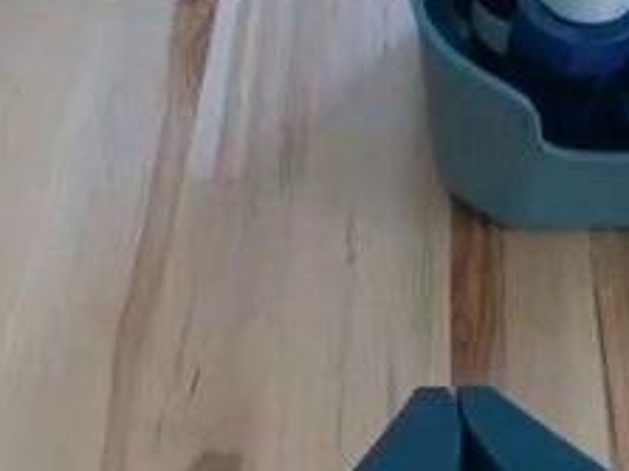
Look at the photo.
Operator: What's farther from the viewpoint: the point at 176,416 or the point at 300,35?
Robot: point at 300,35
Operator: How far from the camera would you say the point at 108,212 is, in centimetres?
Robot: 30.0
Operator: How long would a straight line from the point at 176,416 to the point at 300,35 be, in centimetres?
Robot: 15.3
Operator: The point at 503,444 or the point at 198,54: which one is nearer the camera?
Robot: point at 503,444
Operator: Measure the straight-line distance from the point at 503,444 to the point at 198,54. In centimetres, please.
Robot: 27.4
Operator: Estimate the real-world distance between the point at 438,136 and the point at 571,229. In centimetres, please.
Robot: 5.4
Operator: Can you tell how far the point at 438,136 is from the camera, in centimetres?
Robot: 27.7
